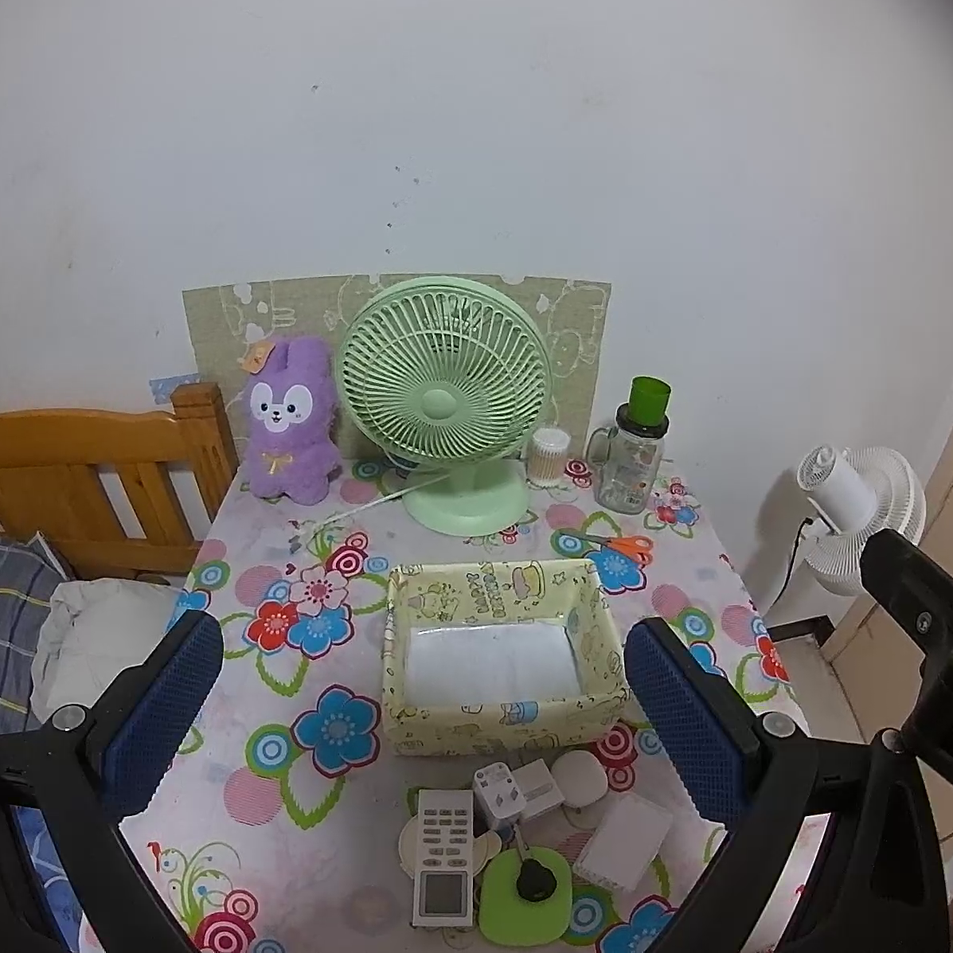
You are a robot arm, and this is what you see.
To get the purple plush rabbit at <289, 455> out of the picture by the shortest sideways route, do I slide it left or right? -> left
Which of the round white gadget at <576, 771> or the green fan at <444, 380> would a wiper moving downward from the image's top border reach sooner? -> the green fan
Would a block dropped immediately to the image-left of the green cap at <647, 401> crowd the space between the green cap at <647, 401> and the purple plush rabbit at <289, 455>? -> yes
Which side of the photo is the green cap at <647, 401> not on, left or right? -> left
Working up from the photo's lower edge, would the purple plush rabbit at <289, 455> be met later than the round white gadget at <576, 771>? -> yes
